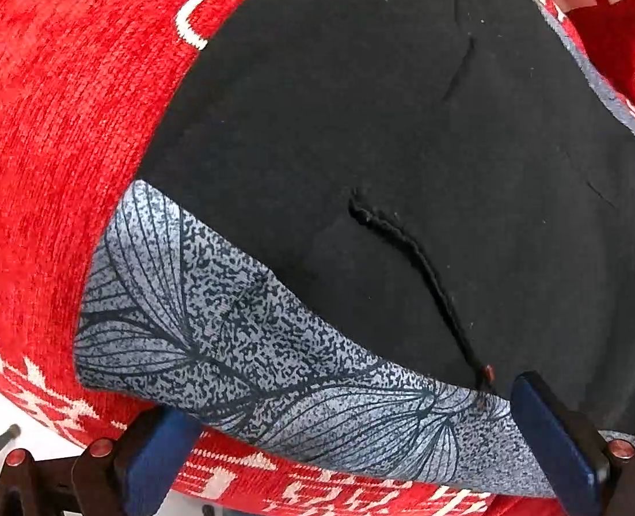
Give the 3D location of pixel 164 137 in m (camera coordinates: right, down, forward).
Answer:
(-0.045, -0.034, 0.091)

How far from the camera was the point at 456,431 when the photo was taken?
108mm

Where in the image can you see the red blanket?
(12, 136)

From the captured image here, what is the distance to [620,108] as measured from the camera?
221mm

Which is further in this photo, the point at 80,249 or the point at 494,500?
the point at 494,500

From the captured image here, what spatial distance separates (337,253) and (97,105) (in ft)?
0.29

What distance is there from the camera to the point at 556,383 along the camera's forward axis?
0.12 meters

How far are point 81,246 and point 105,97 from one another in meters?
0.04

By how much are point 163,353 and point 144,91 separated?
0.251ft

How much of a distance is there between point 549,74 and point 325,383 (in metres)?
0.20

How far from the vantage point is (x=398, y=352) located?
0.345 ft

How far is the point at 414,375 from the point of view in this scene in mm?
105

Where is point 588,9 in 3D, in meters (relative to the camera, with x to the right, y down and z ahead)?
(0.284, -0.283, 0.231)

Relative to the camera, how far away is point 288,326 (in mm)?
95

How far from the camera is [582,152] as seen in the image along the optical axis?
15.8 cm

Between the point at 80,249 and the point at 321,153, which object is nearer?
the point at 80,249

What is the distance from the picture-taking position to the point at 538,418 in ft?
0.26
